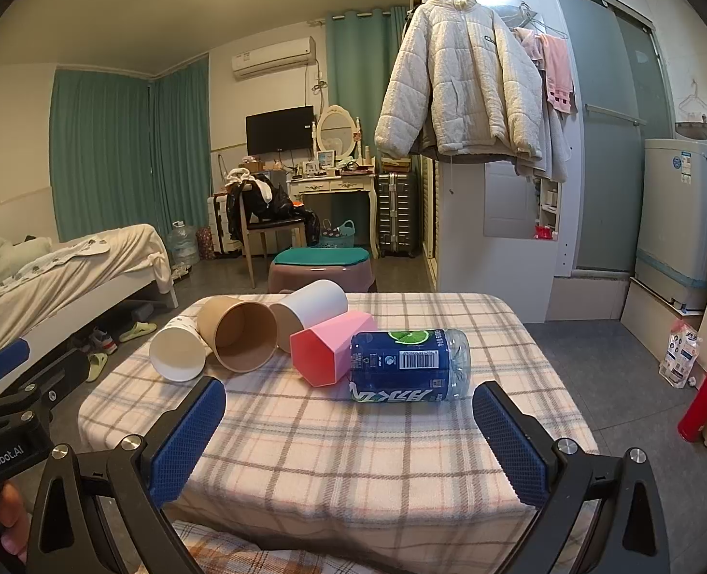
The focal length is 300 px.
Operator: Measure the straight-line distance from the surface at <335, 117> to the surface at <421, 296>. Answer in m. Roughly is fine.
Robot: 2.55 m or so.
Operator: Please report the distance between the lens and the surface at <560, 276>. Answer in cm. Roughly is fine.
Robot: Around 125 cm.
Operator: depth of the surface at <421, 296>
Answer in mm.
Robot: Depth: 510 mm.
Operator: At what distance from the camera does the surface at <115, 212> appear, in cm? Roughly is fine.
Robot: It's about 252 cm away.
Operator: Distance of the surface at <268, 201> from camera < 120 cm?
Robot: no
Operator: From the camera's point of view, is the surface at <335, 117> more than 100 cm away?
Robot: yes
